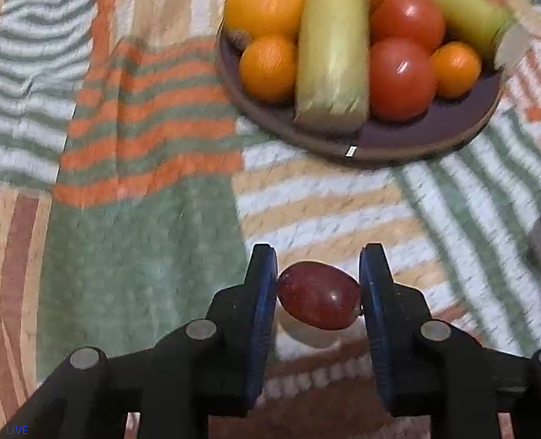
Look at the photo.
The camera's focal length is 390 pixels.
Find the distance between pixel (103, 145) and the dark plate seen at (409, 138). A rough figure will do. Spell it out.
Seventeen centimetres.

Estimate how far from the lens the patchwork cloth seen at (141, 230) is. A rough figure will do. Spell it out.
Nineteen centimetres.

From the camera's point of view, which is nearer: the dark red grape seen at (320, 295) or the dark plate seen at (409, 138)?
The dark red grape.

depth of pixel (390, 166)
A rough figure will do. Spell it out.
Twenty centimetres.

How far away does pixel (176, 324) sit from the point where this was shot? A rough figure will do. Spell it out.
Seventeen centimetres.

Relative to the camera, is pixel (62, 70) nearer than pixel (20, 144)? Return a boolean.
False

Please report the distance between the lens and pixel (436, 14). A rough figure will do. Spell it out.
Twenty centimetres.

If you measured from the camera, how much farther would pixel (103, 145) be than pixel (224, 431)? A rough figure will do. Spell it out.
Seven centimetres.

